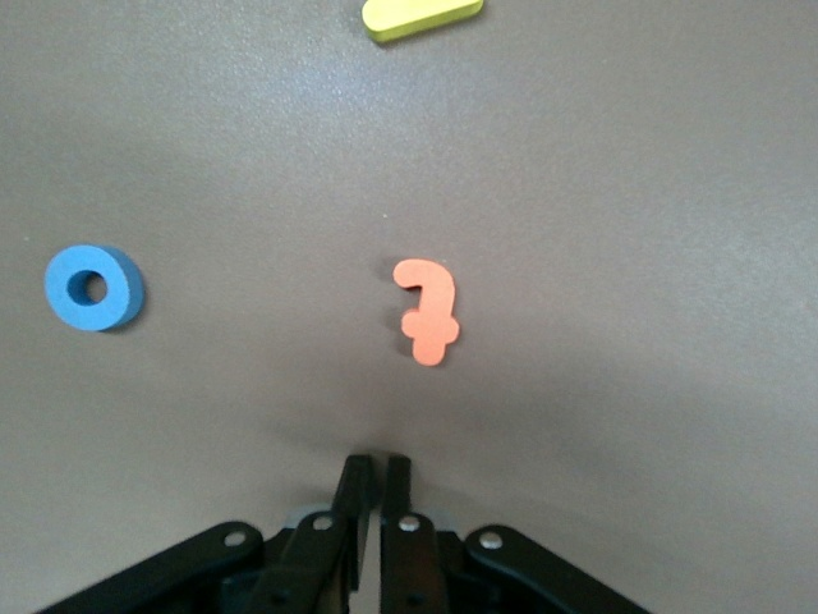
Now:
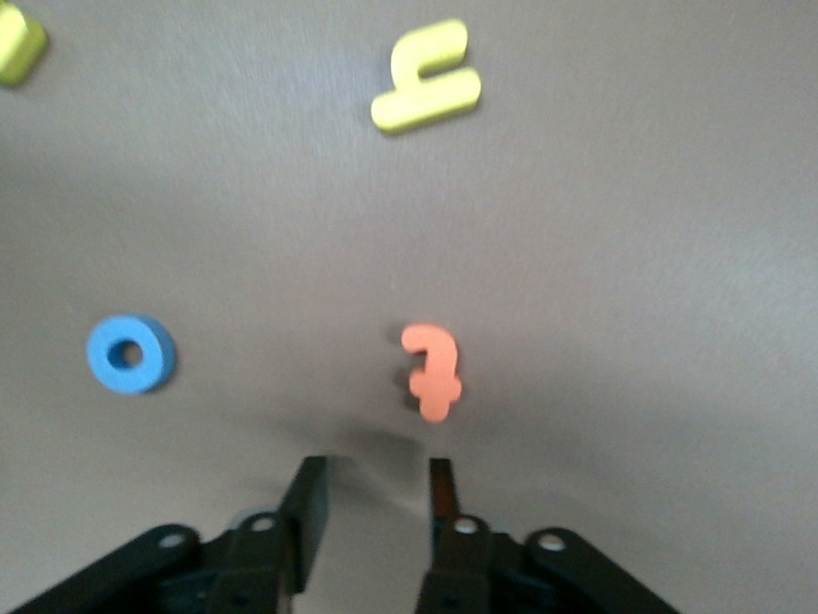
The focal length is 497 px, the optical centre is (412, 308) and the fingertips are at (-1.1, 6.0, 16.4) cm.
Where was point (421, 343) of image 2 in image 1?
[415, 279]
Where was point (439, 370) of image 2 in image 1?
[434, 308]
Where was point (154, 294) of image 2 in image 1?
[120, 223]
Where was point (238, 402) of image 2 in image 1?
[214, 344]
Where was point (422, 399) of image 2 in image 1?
[415, 340]
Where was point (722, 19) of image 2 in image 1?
out of view
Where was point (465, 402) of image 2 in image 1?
[463, 345]
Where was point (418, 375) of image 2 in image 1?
[411, 313]
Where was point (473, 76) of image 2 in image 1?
out of view
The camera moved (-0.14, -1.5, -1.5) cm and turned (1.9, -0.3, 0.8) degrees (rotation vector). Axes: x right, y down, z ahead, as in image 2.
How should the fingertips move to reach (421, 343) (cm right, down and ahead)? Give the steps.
Same point in image 1: (415, 279)
Lens distortion: small
With the camera's turn undone = (415, 279) rotated by (-1.9, 0.3, -0.8) degrees = (417, 295)
Parallax in y = 295 − 343 = -48 px
Pixels from centre = 295 − 308 = -13 px
Depth = (focal length × move down − pixels from centre × move ahead) ÷ parallax = (497 × (-1.5) − (-13) × (-1.5)) ÷ (-48) = (-745.5 − 19.5) ÷ (-48) = -765 ÷ (-48) = 15.9 cm
Right of the camera = (x − centre x) × depth ÷ focal length = (421 − 412) × 15.9 ÷ 497 = 0.3 cm
Down from the camera = (y − centre y) × depth ÷ focal length = (343 − 308) × 15.9 ÷ 497 = 1.1 cm
Offset = (right, down, depth) − fingertips = (0.3, 1.1, 15.9) − (-1.1, 6.0, 16.4) = (1.4, -4.9, -0.5) cm
Would closing now pinch that exact spot? no
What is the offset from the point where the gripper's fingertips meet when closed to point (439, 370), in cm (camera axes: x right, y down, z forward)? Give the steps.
Same point in image 1: (434, 308)
Lens distortion: small
With the camera's turn undone = (434, 308) rotated by (-1.9, 0.3, -0.8) degrees = (437, 324)
Parallax in y = 324 − 370 = -46 px
Pixels from centre = 324 − 308 = 16 px
Depth = (focal length × move down − pixels from centre × move ahead) ÷ parallax = (497 × (-1.5) − 16 × (-1.5)) ÷ (-46) = (-745.5 − (-24)) ÷ (-46) = -721.5 ÷ (-46) = 15.7 cm
Right of the camera = (x − centre x) × depth ÷ focal length = (439 − 412) × 15.7 ÷ 497 = 0.9 cm
Down from the camera = (y − centre y) × depth ÷ focal length = (370 − 308) × 15.7 ÷ 497 = 2.0 cm
Offset = (right, down, depth) − fingertips = (0.9, 2.0, 15.7) − (-1.1, 6.0, 16.4) = (2.0, -4.0, -0.7) cm
Would closing now pinch that exact spot? no
